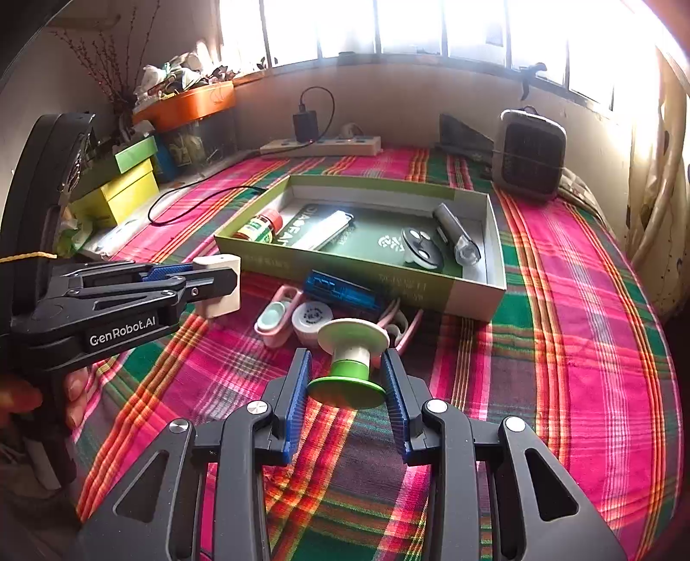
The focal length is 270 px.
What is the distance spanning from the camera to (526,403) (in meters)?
0.12

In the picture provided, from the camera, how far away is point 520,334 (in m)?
0.16

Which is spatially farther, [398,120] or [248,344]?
[398,120]

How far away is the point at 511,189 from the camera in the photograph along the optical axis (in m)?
0.33

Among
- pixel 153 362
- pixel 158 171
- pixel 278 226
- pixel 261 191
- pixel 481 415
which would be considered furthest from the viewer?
pixel 158 171

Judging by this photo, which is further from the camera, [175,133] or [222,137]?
[222,137]

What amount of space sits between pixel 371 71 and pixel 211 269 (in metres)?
0.55

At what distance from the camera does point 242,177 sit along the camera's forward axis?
43.4 cm

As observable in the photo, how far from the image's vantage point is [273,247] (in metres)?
0.20

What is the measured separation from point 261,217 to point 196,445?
21.6 centimetres

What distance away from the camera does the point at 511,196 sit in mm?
321

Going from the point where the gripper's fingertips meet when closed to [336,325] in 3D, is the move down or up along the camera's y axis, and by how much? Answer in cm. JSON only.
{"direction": "up", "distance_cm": 2.2}

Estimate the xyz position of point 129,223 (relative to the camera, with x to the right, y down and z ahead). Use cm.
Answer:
(-42.2, -13.0, 38.5)

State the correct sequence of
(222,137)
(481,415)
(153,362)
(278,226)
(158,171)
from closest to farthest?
1. (481,415)
2. (153,362)
3. (278,226)
4. (158,171)
5. (222,137)

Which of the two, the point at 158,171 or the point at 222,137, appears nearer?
the point at 158,171

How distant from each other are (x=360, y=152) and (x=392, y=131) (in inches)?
4.90

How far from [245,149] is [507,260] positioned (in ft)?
2.31

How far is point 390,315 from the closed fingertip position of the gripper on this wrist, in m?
0.05

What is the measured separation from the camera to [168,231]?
0.32 m

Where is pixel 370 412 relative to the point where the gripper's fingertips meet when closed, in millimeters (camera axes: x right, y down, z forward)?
(14, 33, 9)

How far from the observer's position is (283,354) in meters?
0.17

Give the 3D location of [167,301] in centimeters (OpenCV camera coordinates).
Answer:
(-7.5, 0.5, 9.6)

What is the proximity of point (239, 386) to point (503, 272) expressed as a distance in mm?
193

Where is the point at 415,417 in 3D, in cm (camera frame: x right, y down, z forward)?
(2.2, 3.8, 7.1)

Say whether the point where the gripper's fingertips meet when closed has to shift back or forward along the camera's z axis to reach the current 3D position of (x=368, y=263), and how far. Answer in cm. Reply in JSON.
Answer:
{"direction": "forward", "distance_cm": 4.6}

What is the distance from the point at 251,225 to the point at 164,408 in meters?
0.17

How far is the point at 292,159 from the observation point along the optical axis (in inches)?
19.33
